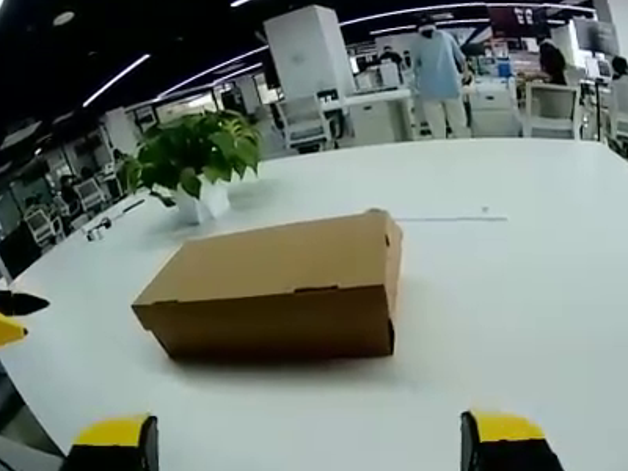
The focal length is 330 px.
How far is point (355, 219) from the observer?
394 millimetres

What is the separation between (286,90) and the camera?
548.2 cm

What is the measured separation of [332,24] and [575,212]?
5892 millimetres

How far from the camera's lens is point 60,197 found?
4716 millimetres

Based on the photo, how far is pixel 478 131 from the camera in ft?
8.55

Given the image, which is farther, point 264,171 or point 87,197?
point 87,197

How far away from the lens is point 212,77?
229.92 inches

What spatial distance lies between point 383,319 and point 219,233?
543 mm

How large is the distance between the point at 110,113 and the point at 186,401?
6999 mm

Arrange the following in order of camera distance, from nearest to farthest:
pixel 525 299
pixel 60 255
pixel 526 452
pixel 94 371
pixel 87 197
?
pixel 526 452, pixel 525 299, pixel 94 371, pixel 60 255, pixel 87 197

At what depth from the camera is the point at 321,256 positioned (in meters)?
0.34

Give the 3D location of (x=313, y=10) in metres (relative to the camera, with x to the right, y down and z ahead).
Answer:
(0.006, -3.800, 4.613)

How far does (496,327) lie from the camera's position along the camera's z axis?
0.987 feet

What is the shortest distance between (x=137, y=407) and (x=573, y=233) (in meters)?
0.66

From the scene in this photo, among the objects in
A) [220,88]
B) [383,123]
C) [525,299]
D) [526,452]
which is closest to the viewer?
[526,452]

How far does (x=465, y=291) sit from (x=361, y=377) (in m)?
0.17

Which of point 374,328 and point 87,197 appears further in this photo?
point 87,197

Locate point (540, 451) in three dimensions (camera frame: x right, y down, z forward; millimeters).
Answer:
(68, 61, 65)

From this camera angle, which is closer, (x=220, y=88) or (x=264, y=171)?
(x=264, y=171)

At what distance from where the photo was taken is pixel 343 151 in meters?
1.16

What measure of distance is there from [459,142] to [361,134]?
7.769 ft

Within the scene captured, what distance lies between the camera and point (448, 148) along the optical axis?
91.8 cm

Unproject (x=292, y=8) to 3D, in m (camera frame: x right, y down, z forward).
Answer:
(-0.337, -3.961, 4.749)
